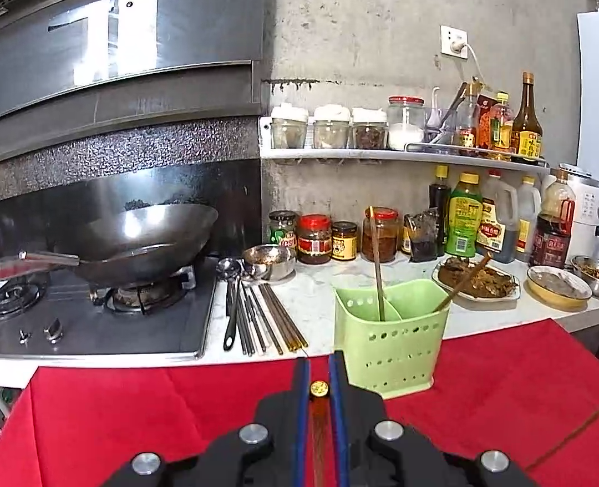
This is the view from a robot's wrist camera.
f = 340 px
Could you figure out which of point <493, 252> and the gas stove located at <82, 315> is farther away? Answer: Point <493, 252>
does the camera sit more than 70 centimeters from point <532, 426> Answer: No
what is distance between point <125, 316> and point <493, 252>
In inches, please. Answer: 37.5 inches
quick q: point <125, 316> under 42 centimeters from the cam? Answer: No
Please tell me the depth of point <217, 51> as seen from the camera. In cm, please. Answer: 67.7 centimeters
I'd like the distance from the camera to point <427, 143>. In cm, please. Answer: 73.6 centimeters
